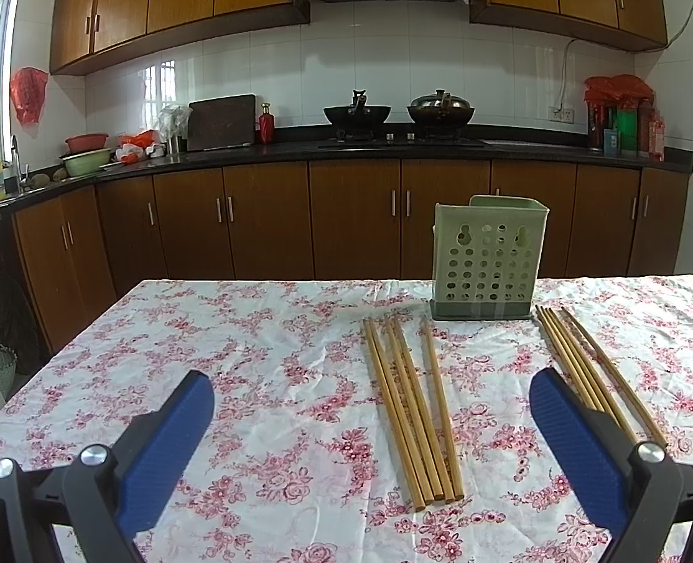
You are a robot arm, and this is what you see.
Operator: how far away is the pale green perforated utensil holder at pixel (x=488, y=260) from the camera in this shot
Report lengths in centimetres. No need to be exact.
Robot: 42
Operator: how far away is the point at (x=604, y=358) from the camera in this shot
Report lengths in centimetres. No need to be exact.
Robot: 34
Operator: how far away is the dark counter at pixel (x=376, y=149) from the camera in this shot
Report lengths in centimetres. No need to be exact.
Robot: 145
